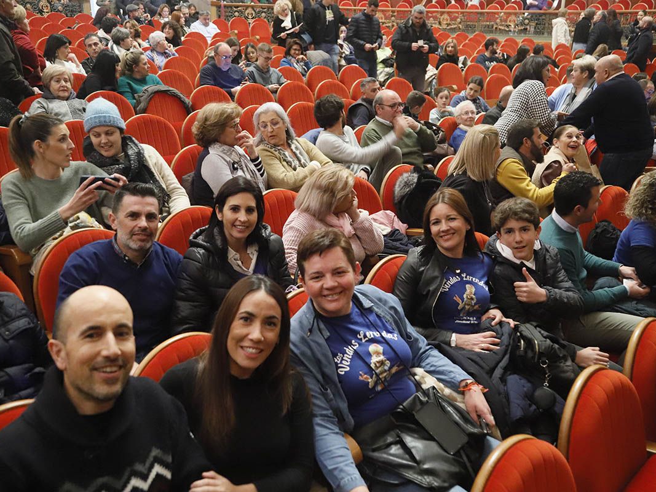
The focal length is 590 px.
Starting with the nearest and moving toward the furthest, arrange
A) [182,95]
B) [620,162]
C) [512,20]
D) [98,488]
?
1. [98,488]
2. [620,162]
3. [182,95]
4. [512,20]

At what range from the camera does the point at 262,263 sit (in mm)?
2341

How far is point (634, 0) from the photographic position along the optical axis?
13.3m

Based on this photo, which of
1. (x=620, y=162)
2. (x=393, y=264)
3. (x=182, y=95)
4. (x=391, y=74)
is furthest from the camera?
(x=391, y=74)

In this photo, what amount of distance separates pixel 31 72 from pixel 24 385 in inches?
161

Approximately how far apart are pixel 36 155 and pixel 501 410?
2153 mm

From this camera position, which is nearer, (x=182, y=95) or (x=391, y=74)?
(x=182, y=95)

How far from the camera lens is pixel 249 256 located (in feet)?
7.59

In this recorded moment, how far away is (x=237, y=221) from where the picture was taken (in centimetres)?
222

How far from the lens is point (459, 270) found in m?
2.26

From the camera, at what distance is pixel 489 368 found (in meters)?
1.99

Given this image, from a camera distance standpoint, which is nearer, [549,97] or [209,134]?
[209,134]

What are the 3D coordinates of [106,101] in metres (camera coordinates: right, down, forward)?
(-1.14, -0.74, 3.04)

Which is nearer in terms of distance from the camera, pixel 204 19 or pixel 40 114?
pixel 40 114

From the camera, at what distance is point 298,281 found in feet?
7.91

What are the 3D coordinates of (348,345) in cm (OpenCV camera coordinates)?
(6, 30, 176)

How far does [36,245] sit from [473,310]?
180cm

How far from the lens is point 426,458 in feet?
5.22

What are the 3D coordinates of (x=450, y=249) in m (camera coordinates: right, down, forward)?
(0.47, 0.01, 2.26)

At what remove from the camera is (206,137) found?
10.2 ft

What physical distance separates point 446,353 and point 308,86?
503 cm

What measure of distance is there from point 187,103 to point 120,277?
3116 millimetres

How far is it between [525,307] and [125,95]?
382 cm
